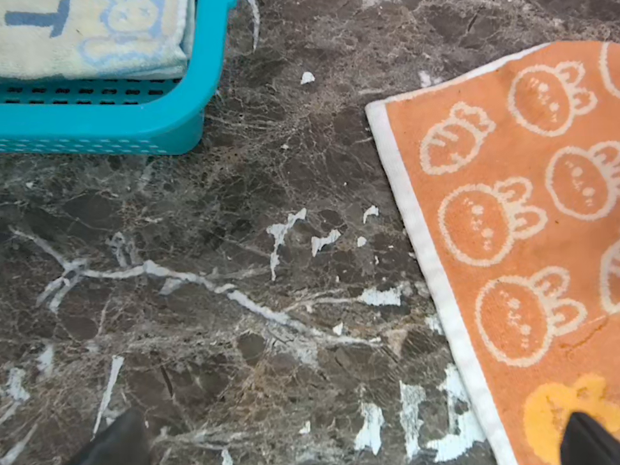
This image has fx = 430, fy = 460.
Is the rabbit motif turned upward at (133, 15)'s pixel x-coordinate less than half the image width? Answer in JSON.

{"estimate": "yes"}

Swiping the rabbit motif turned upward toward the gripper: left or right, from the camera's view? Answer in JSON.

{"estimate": "right"}

